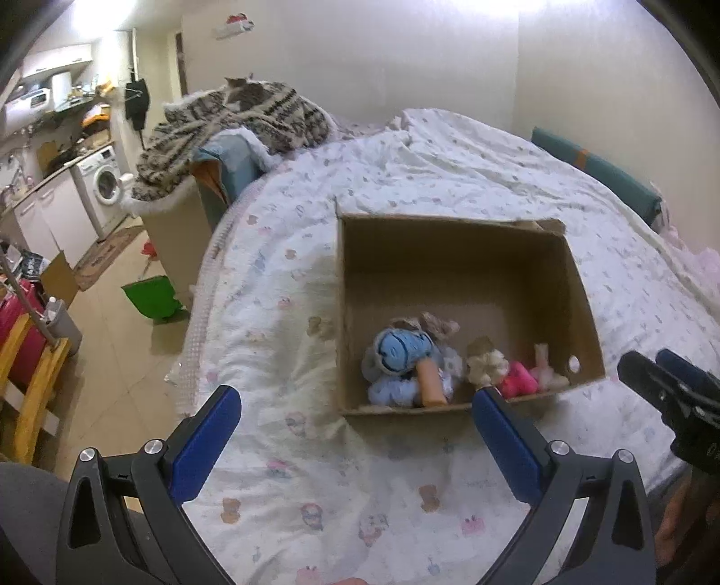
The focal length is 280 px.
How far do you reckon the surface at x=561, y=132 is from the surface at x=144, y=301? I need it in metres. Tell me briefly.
The surface at x=144, y=301 lies at a distance from the surface at x=561, y=132 of about 2.397 metres.
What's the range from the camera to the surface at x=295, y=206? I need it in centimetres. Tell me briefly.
The surface at x=295, y=206 is at a depth of 51.2 centimetres.
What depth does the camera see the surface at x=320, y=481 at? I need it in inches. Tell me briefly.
The estimated depth of the surface at x=320, y=481 from the camera is 8.6 inches.
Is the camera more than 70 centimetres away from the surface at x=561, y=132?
Yes.
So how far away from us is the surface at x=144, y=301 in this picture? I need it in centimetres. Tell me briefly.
Relative to the camera, the surface at x=144, y=301 sits at a depth of 89.1 centimetres.
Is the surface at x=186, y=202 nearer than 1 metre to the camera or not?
Yes.
